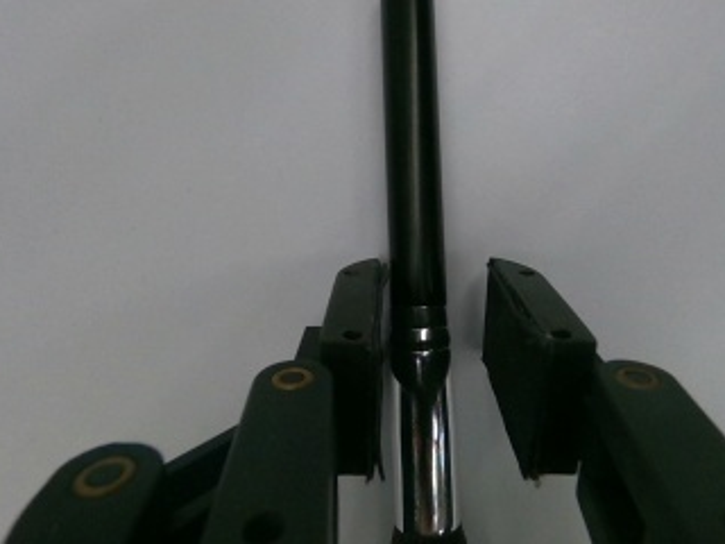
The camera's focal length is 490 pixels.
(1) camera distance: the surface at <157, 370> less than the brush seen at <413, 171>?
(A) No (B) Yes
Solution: A
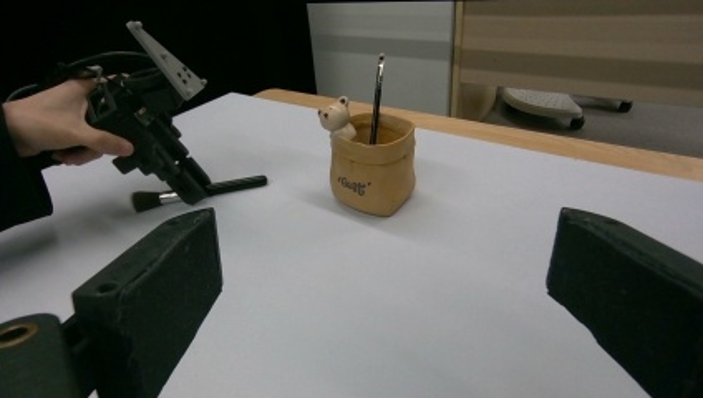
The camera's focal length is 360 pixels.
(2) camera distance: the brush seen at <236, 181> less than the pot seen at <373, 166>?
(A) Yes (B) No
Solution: B
